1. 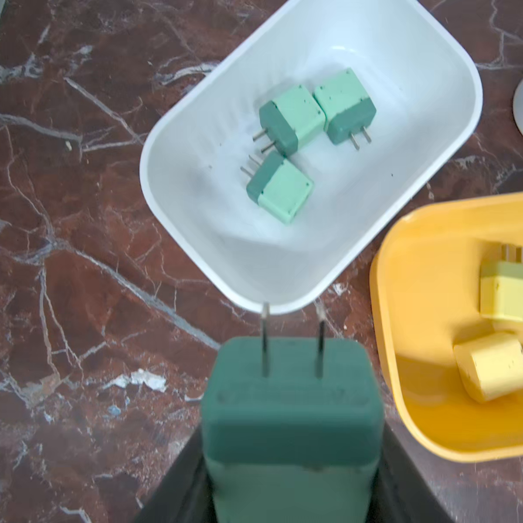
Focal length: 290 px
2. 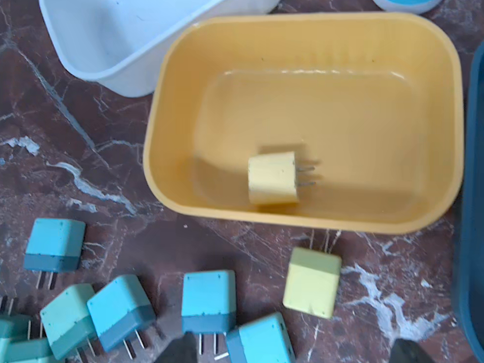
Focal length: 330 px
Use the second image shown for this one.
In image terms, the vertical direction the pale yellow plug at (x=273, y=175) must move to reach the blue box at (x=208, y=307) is down.
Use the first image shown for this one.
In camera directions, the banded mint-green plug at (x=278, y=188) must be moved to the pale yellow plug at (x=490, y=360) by 17.0 centimeters to the right, 13.1 centimeters down and 1.0 centimeters back.
